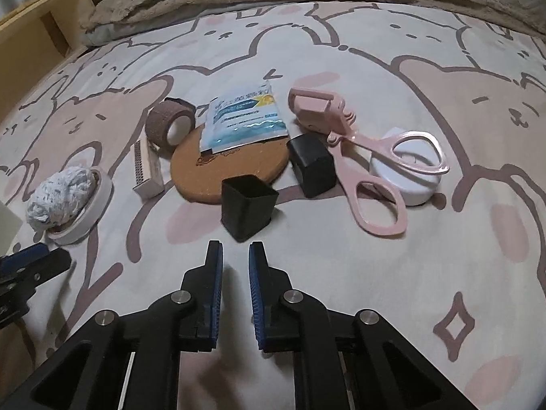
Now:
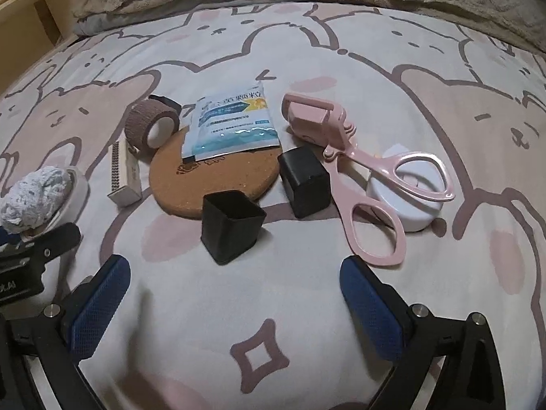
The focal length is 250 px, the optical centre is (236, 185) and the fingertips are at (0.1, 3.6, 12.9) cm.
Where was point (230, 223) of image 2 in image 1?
[247, 202]
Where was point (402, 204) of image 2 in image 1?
[402, 180]
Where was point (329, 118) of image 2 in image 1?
[330, 107]
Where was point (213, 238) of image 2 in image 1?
[232, 219]
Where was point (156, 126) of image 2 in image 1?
[174, 124]
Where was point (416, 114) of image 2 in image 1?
[414, 101]
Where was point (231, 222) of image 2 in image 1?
[248, 201]
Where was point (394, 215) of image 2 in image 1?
[395, 190]
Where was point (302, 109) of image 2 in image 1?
[305, 101]
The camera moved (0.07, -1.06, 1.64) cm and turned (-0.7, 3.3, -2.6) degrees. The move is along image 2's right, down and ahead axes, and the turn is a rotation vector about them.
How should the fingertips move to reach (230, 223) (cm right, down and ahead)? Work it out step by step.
In image 1: (247, 202)
Lens distortion: small
With the camera's turn undone = (247, 202) rotated by (0.7, -3.3, 2.6) degrees = (232, 199)
Parallax in y = 199 − 223 = -24 px
Pixels from centre = 199 − 185 = 14 px
Depth = (focal length × move down − pixels from centre × move ahead) / parallax = (250 × (-1.06) − 14 × 1.64) / (-24) = (-265 − 22.96) / (-24) = -287.96 / (-24) = 12.0 cm
Right of the camera = (x − centre x) × depth / focal length = (230 − 236) × 12.0 / 250 = -0.3 cm
Down from the camera = (y − centre y) × depth / focal length = (223 − 185) × 12.0 / 250 = 1.8 cm
Offset = (right, down, depth) − fingertips = (-0.3, 1.8, 12.0) − (0.1, 3.6, 12.9) = (-0.4, -1.8, -0.9) cm
Would closing now pinch that exact spot? no
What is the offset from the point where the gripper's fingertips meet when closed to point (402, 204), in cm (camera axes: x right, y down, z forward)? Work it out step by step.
In image 1: (402, 180)
Lens distortion: significant, but it mostly cancels in the depth
With the camera's turn undone = (402, 180) rotated by (0.7, -3.3, 2.6) degrees = (382, 184)
Parallax in x = 382 − 402 = -20 px
Pixels from centre = 382 − 236 = 146 px
Depth = (focal length × move right − pixels from centre × move ahead) / parallax = (250 × 0.07 − 146 × 1.64) / (-20) = (17.5 − 239.44) / (-20) = -221.94 / (-20) = 11.1 cm
Right of the camera ≈ 8.8 cm
Down from the camera ≈ 1.0 cm
Offset = (right, down, depth) − fingertips = (8.8, 1.0, 11.1) − (0.1, 3.6, 12.9) = (8.7, -2.6, -1.8) cm
Would closing now pinch that exact spot? no
